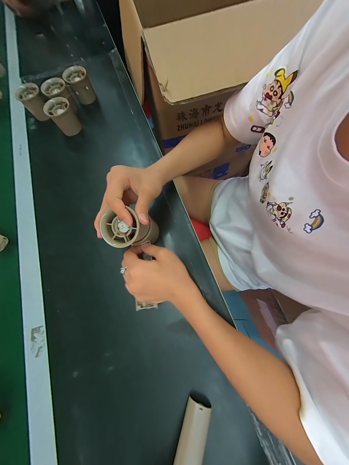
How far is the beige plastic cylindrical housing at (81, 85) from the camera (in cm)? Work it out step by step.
Opposite edges: (68, 67), (93, 102)
Actual size ~ 11.2 cm
Apparent size = sqrt((93 - 68)**2 + (102 - 67)**2) = 43 px
Focal length ~ 150 px
Depth = focal length * actual size / apparent size = 150 * 11.2 / 43 = 39.1 cm
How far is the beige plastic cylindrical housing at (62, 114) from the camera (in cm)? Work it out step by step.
Opposite edges: (48, 99), (79, 132)
Actual size ~ 10.8 cm
Apparent size = sqrt((79 - 48)**2 + (132 - 99)**2) = 45 px
Depth = focal length * actual size / apparent size = 150 * 10.8 / 45 = 36.0 cm
